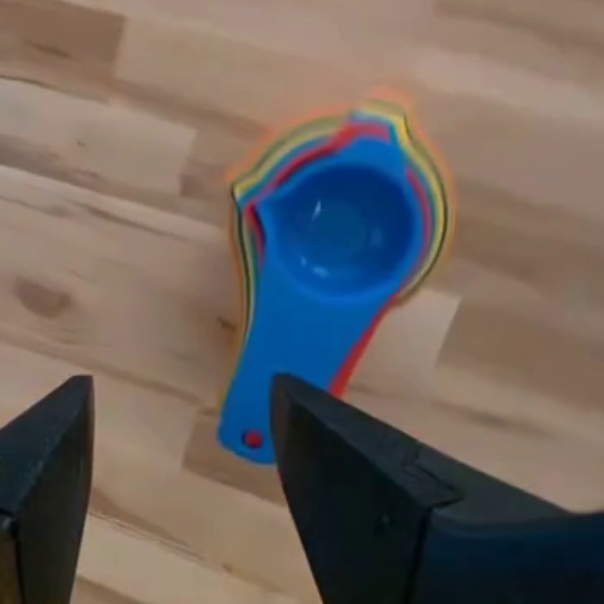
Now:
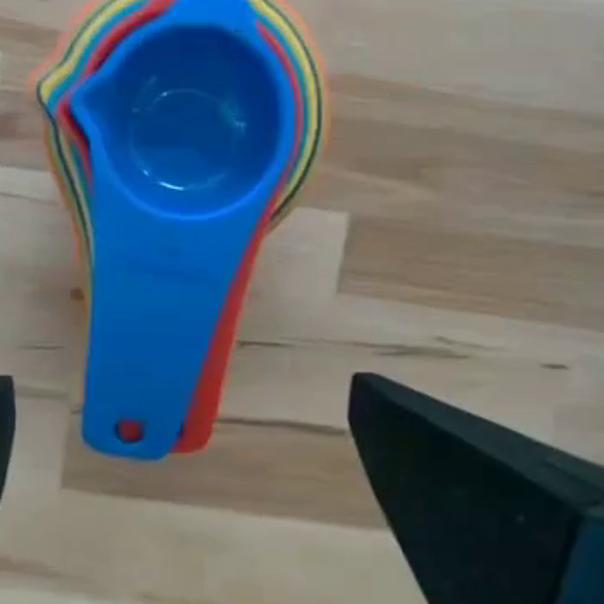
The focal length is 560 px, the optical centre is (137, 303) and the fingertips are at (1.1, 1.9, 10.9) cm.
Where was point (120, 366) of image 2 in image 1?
[258, 393]
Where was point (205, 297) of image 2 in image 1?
[331, 353]
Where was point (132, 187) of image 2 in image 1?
[293, 272]
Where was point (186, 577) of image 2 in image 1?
[264, 557]
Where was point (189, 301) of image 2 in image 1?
[319, 358]
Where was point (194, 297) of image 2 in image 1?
[323, 352]
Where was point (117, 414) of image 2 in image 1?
[247, 425]
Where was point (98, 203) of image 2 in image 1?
[265, 277]
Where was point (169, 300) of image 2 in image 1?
[304, 354]
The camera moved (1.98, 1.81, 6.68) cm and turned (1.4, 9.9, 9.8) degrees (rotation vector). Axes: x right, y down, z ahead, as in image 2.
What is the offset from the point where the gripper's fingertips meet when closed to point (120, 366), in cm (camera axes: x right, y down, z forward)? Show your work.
Same point in image 1: (258, 393)
Lens distortion: small
Corrected for the turn = (258, 393) rotated by (-1.4, -9.9, -9.8) degrees = (174, 391)
Disparity in x = 174 - 120 = 54 px
Pixels from centre = 174 - 137 = 37 px
Depth = (focal length * move right - pixels from centre * move ahead) / disparity = (560 * 1.98 - 37 * 6.68) / 54 = (1108.8 - 247.16) / 54 = 861.64 / 54 = 16.0 cm
Right of the camera = (x - centre x) * depth / focal length = (120 - 137) * 16.0 / 560 = -0.5 cm
Down from the camera = (y - centre y) * depth / focal length = (366 - 303) * 16.0 / 560 = 1.8 cm
From the fingertips = (right, down, depth) - fingertips = (-0.5, 1.8, 16.0) - (1.1, 1.9, 10.9) = (-1.6, -0.1, 5.1) cm
Between the fingers? no
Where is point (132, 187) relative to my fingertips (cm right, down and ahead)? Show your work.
Same point in image 1: (293, 272)
Lens distortion: small
Corrected for the turn = (293, 272) rotated by (-1.4, -9.9, -9.8) degrees = (187, 269)
Disparity in y = 269 - 187 = 82 px
Pixels from centre = 269 - 303 = -34 px
Depth = (focal length * move down - pixels from centre * move ahead) / disparity = (560 * 1.81 - (-34) * 6.68) / 82 = (1013.6 - (-227.12)) / 82 = 1240.72 / 82 = 15.1 cm
Right of the camera = (x - centre x) * depth / focal length = (132 - 137) * 15.1 / 560 = -0.1 cm
Down from the camera = (y - centre y) * depth / focal length = (187 - 303) * 15.1 / 560 = -3.1 cm
From the fingertips = (right, down, depth) - fingertips = (-0.1, -3.1, 15.1) - (1.1, 1.9, 10.9) = (-1.2, -5.0, 4.2) cm
Between the fingers? no
